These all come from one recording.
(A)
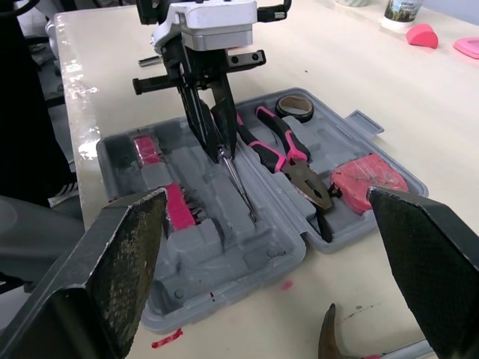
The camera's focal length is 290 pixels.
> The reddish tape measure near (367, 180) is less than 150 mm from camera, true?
nope
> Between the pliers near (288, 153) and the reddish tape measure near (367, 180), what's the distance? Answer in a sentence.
distance from the pliers near (288, 153) to the reddish tape measure near (367, 180) is roughly 74 mm
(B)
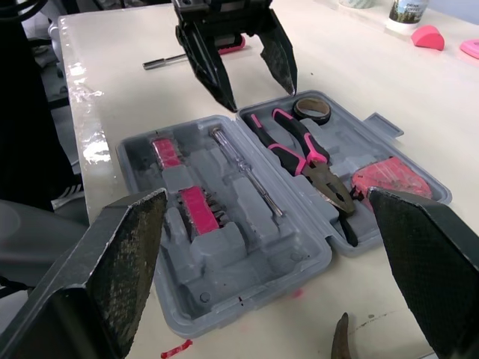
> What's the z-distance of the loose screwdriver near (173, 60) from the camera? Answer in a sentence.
The range from the camera to the loose screwdriver near (173, 60) is 456 mm.
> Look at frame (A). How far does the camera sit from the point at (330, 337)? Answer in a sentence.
In camera coordinates, the point at (330, 337) has a depth of 180 mm.
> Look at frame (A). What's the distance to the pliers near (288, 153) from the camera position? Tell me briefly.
The pliers near (288, 153) sit 281 mm from the camera.
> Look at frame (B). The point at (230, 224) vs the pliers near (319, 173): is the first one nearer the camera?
yep
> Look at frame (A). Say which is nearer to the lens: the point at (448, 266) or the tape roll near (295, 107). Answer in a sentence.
Between the point at (448, 266) and the tape roll near (295, 107), the one closer to the camera is the point at (448, 266).
